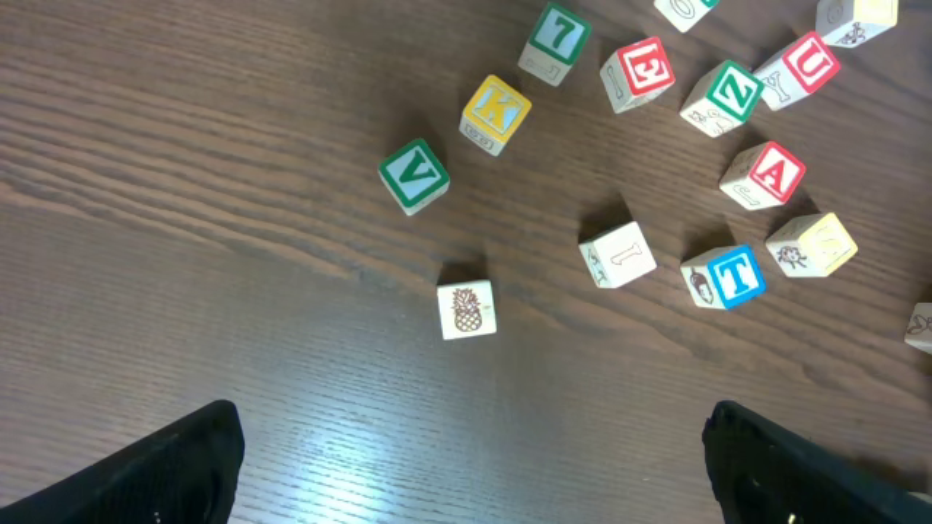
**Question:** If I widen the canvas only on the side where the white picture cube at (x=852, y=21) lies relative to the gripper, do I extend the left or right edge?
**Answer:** Right

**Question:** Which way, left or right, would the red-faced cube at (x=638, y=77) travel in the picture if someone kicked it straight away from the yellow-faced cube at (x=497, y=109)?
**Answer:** Right

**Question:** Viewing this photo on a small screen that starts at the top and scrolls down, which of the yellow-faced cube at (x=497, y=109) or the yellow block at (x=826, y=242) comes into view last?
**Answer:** The yellow block

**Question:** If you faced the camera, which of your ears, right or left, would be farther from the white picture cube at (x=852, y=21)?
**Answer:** Right

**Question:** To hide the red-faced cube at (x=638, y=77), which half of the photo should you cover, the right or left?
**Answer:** Right

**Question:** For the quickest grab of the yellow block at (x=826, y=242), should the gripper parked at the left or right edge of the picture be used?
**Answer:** Right

